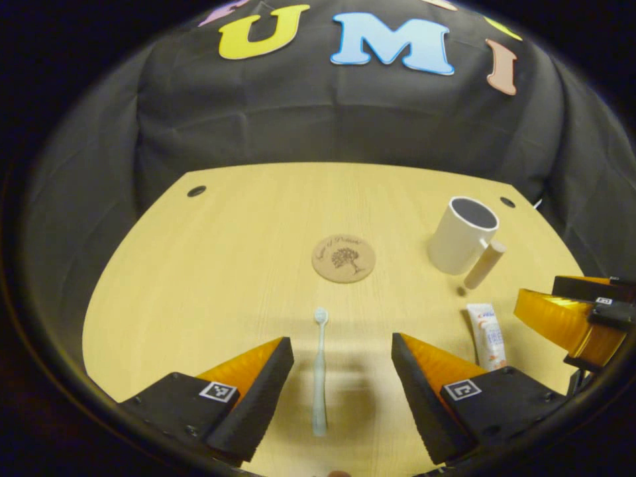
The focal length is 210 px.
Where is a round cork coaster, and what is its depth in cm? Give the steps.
Location: (344, 254)
Endpoints: (312, 258), (375, 258)
Size in the image = 375 − 312 = 63 px
True size ≈ 10.1 cm
Depth = focal length × true size ÷ size in the image = 210 × 10.1 ÷ 63 = 33.7 cm
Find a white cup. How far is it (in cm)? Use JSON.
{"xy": [467, 227], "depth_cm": 25.8}
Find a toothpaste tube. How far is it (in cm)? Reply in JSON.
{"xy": [482, 313], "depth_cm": 23.5}
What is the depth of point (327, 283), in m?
0.302
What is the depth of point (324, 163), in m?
0.615
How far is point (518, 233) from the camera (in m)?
0.441
